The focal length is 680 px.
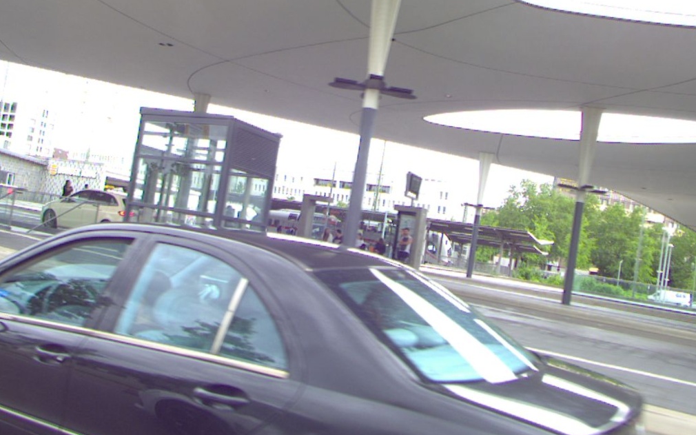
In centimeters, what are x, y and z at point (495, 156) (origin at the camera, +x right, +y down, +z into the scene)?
(775, -316, 3643)

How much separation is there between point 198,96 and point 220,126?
19.5m

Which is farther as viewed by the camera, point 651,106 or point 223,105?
point 223,105

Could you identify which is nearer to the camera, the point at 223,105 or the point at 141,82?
the point at 141,82

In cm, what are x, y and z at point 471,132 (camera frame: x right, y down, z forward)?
(603, -404, 3397)

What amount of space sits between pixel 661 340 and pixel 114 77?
25602 millimetres

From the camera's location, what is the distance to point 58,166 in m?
60.0

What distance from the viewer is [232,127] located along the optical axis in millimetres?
14132

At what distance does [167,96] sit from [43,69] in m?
5.97

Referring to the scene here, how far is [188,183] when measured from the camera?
16673 millimetres

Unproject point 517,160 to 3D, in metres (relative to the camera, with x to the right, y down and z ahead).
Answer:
(9.04, -2.95, 37.00)

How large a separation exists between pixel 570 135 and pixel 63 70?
24.2 meters

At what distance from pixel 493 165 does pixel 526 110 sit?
1243 centimetres

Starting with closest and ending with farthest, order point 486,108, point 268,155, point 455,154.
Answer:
point 268,155, point 486,108, point 455,154

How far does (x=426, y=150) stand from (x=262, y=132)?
24380 mm

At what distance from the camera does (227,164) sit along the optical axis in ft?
46.3

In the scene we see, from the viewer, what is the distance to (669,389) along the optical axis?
810 cm

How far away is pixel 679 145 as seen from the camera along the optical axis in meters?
29.8

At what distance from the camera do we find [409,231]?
23.5 metres

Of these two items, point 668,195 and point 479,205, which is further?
point 668,195

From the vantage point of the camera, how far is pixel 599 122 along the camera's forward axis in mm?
23920

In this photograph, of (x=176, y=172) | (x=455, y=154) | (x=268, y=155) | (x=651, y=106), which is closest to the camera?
(x=268, y=155)

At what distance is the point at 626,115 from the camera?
26.0 meters
